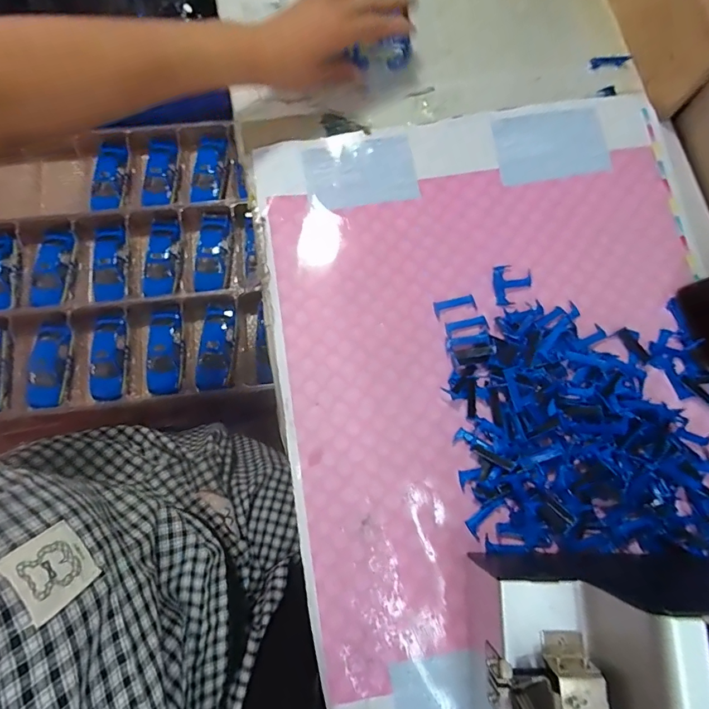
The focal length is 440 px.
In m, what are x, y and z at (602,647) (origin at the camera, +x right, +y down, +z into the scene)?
(0.149, 0.177, 0.268)

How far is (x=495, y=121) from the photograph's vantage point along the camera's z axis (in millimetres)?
440

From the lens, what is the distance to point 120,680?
24.9 centimetres

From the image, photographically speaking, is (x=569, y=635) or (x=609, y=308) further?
(x=609, y=308)

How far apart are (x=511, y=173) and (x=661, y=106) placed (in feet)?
0.580

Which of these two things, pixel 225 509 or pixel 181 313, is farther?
pixel 181 313

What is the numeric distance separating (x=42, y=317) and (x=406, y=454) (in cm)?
59.4

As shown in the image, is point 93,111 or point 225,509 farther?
point 225,509

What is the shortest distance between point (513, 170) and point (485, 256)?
0.098 metres

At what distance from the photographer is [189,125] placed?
737 millimetres

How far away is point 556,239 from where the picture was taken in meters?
0.424

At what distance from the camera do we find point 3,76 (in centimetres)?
27.9

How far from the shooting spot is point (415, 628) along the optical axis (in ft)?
1.121

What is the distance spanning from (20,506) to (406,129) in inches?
17.41

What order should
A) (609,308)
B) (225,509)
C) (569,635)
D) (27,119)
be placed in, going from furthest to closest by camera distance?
(225,509) > (609,308) > (27,119) > (569,635)

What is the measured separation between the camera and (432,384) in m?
0.388

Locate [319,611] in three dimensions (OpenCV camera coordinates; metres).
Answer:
(-0.027, 0.199, 0.342)

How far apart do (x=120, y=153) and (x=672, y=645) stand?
88.5cm

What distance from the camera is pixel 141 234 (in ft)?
2.357

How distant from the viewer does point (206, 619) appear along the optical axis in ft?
1.262

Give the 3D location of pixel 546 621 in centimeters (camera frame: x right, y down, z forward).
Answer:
(11.9, 16.5, 27.4)

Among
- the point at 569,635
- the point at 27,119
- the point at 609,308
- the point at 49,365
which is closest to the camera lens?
the point at 569,635

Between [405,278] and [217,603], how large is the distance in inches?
13.44
